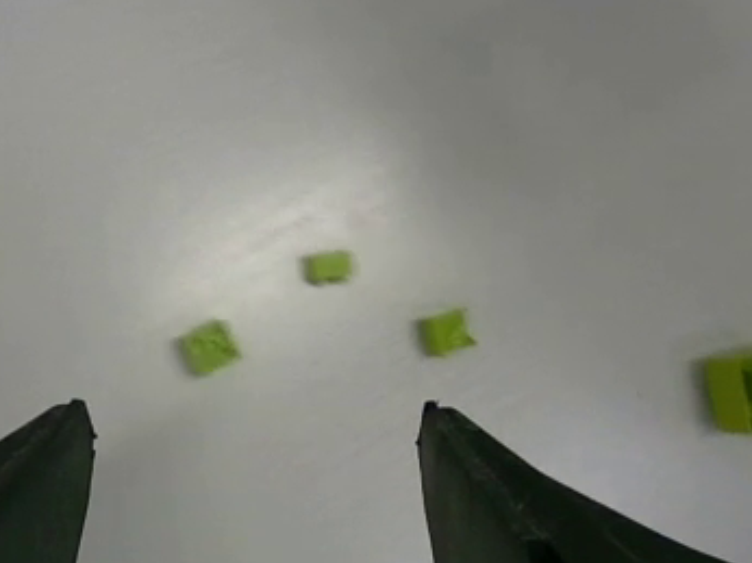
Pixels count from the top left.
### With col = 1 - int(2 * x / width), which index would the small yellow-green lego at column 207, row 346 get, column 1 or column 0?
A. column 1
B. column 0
A.

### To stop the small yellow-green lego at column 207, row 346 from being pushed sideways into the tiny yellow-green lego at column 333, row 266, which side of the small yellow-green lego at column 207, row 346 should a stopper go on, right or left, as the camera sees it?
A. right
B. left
A.

